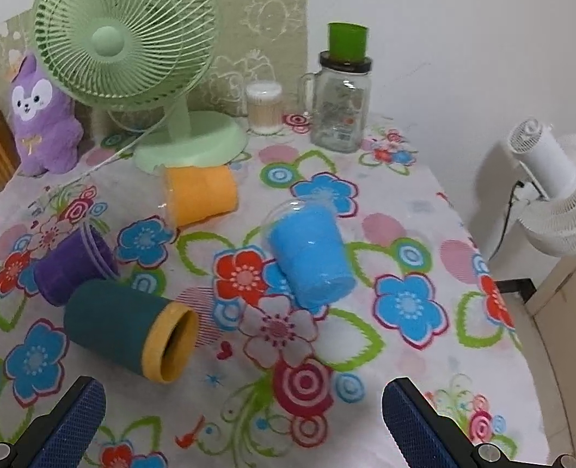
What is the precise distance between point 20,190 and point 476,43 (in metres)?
0.87

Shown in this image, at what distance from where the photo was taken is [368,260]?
0.34 meters

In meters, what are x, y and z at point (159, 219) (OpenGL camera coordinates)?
(-0.151, 0.020, -0.380)

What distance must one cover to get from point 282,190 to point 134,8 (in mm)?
275

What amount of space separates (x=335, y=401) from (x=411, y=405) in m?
0.17

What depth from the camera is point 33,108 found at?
1.268 feet

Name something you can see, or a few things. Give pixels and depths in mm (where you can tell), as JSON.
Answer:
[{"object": "white fan", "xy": [567, 190]}, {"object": "blue cup", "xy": [311, 256], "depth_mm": 278}, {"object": "purple cup", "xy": [72, 266], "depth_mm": 259}, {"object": "green desk fan", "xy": [126, 43], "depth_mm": 265}, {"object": "orange cup", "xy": [200, 193], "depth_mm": 339}]

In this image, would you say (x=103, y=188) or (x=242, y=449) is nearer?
(x=242, y=449)

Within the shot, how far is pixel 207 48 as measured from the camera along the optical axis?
30.7 cm

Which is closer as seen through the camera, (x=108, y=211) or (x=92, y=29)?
(x=92, y=29)

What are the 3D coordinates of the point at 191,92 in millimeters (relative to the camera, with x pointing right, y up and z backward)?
(-156, 250, -528)

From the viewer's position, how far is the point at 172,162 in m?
0.44

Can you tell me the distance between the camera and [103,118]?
1.712 feet

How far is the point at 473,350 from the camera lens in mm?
275

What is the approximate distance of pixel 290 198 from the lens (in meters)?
0.41

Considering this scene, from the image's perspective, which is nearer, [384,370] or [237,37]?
[384,370]

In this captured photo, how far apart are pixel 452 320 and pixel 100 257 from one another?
1.114 feet

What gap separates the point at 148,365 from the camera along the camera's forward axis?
0.689ft
